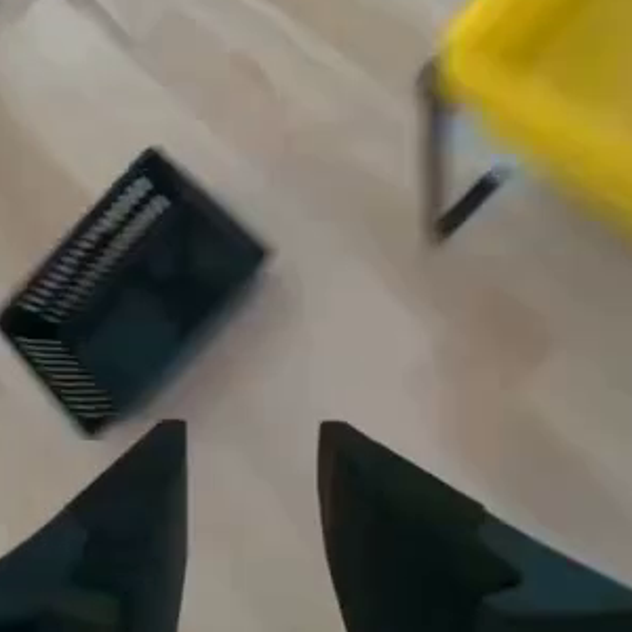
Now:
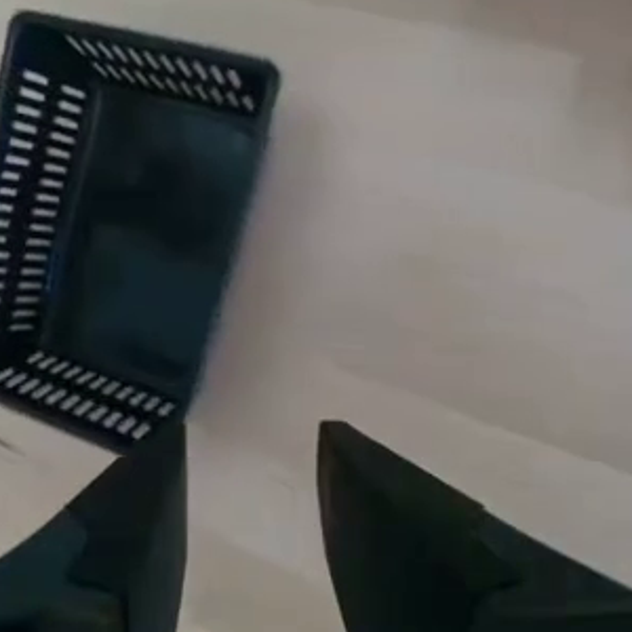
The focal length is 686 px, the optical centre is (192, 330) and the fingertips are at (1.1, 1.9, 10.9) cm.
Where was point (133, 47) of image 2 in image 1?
[205, 202]
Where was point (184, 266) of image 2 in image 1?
[167, 325]
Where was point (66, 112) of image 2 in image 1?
[152, 209]
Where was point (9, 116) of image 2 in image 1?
[114, 198]
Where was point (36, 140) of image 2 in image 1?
[124, 217]
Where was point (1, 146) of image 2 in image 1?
[99, 210]
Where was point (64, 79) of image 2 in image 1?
[162, 190]
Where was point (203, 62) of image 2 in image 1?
[235, 231]
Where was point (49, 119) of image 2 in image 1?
[140, 208]
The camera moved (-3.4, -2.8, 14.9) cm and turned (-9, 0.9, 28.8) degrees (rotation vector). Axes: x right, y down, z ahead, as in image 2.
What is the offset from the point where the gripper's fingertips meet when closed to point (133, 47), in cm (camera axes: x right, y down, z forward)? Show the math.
In image 1: (205, 202)
Lens distortion: small
Without the rotation = (205, 202) rotated by (9, -0.9, -28.8) degrees = (102, 104)
Disparity in y = 104 - 47 = 57 px
Pixels from centre = 104 - 330 = -226 px
Depth = (focal length · move down - pixels from centre · move ahead) / disparity = (686 · (-2.8) - (-226) · 14.9) / 57 = (-1920.8 - (-3367.4)) / 57 = 1446.6 / 57 = 25.4 cm
Right of the camera = (x - centre x) · depth / focal length = (133 - 192) · 25.4 / 686 = -2.2 cm
Down from the camera = (y - centre y) · depth / focal length = (47 - 330) · 25.4 / 686 = -10.5 cm
Offset = (right, down, depth) - fingertips = (-2.2, -10.5, 25.4) - (1.1, 1.9, 10.9) = (-3.3, -12.4, 14.5) cm
Between the fingers? no
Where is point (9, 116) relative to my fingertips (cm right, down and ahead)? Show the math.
In image 1: (114, 198)
Lens distortion: small
Without the rotation = (114, 198) rotated by (9, -0.9, -28.8) degrees = (17, 146)
Disparity in y = 146 - 116 = 30 px
Pixels from centre = 146 - 330 = -184 px
Depth = (focal length · move down - pixels from centre · move ahead) / disparity = (686 · (-2.8) - (-184) · 14.9) / 30 = (-1920.8 - (-2741.6)) / 30 = 820.8 / 30 = 27.4 cm
Right of the camera = (x - centre x) · depth / focal length = (9 - 192) · 27.4 / 686 = -7.3 cm
Down from the camera = (y - centre y) · depth / focal length = (116 - 330) · 27.4 / 686 = -8.5 cm
Offset = (right, down, depth) - fingertips = (-7.3, -8.5, 27.4) - (1.1, 1.9, 10.9) = (-8.4, -10.4, 16.5) cm
Between the fingers? no
